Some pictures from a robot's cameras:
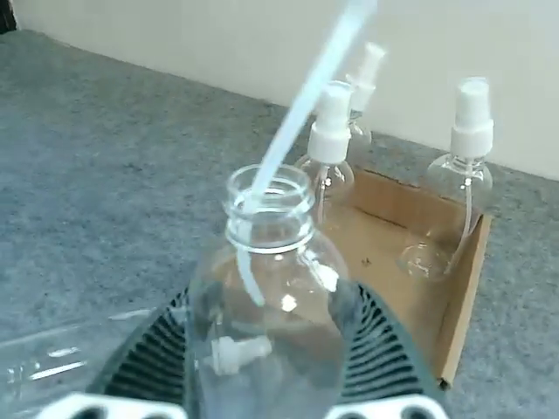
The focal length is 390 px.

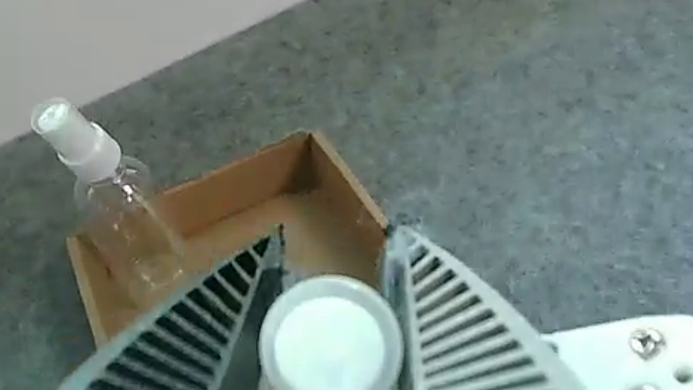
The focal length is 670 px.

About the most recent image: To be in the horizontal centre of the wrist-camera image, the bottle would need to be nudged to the right.
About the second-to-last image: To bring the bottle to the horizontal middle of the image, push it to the left.
